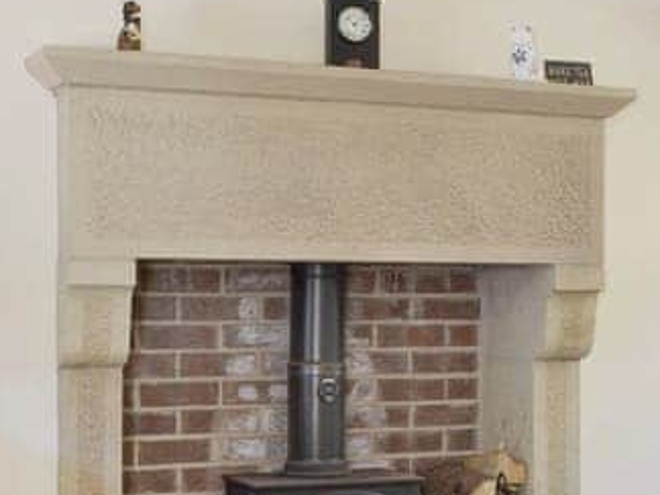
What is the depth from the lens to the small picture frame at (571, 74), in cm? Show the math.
Opposite edges: (542, 70), (593, 74)
Real size parallel to the image plane ≈ 14.8 cm
Size in pixels = sqrt((593 - 542)^2 + (74 - 70)^2) = 51 px
Focal length ≈ 1730 px
Depth = focal length * real size / size in pixels = 1730 * 14.8 / 51 = 502.0 cm
